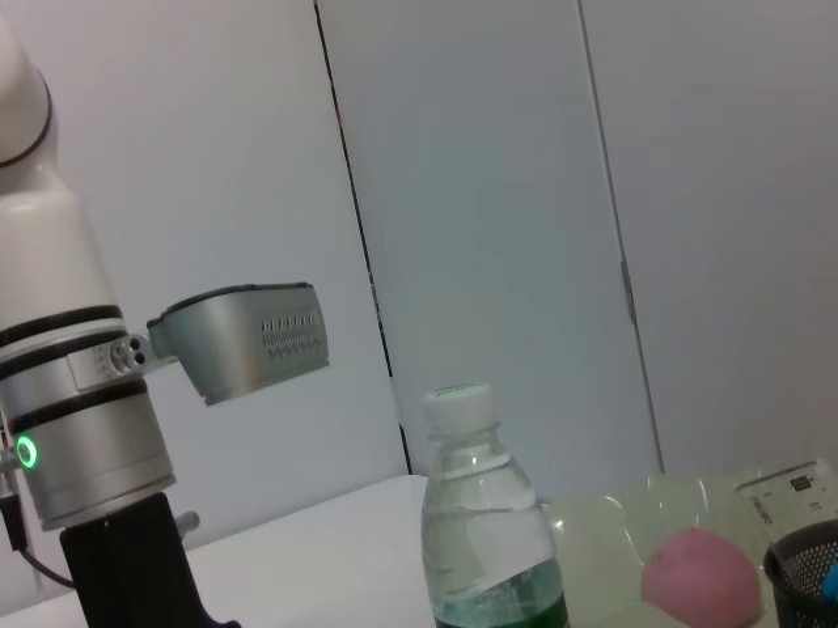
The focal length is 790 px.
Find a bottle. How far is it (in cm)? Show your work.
Location: (485, 538)
Endpoints: (422, 521), (538, 502)
Size in the image = sqrt((538 - 422)^2 + (521 - 502)^2) = 118 px
Physical size: about 5.2 cm
Distance = focal length * physical size / size in the image = 790 * 5.2 / 118 = 34.8 cm
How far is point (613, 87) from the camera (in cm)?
56.6
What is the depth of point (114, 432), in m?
0.353
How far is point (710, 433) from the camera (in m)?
0.559
